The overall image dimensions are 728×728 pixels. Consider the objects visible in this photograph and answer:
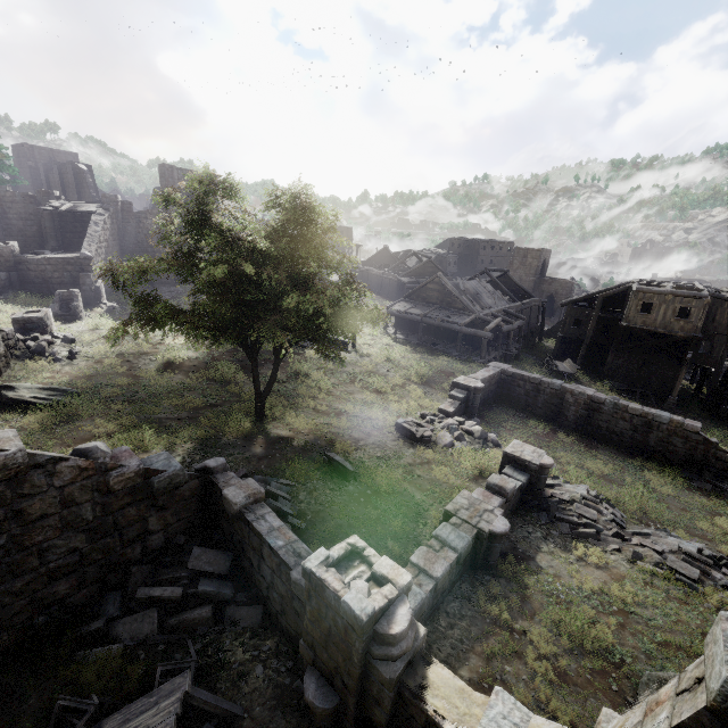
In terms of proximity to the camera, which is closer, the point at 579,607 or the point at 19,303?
the point at 579,607

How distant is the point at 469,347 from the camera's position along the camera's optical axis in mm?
33781

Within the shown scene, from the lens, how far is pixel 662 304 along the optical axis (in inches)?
1121

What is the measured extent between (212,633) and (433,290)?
108 feet

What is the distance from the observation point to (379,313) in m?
16.1

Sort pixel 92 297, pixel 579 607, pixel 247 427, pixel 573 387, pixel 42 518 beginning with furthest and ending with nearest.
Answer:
pixel 92 297, pixel 573 387, pixel 247 427, pixel 579 607, pixel 42 518

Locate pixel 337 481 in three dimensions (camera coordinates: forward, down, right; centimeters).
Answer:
(1305, 422, -96)

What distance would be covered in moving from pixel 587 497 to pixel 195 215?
17.4 meters

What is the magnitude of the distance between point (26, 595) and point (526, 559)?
11.9 meters

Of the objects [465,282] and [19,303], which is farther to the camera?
[465,282]

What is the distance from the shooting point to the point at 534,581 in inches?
394

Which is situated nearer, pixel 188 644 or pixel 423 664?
pixel 423 664

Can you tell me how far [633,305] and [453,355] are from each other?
1475 cm

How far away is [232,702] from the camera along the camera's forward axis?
6336 millimetres

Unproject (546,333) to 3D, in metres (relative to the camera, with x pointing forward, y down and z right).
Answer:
(50.00, -4.14, 25.08)

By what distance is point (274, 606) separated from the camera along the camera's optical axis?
7.67m

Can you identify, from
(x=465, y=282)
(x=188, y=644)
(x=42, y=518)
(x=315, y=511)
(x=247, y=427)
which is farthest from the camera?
(x=465, y=282)

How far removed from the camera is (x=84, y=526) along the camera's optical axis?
22.5 ft

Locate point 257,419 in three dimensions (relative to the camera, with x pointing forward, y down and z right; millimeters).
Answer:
(16266, 2465, -4753)

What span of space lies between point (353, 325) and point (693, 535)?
49.0 ft

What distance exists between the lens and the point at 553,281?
59938mm

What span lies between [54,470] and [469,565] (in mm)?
9973

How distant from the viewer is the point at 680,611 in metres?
9.50
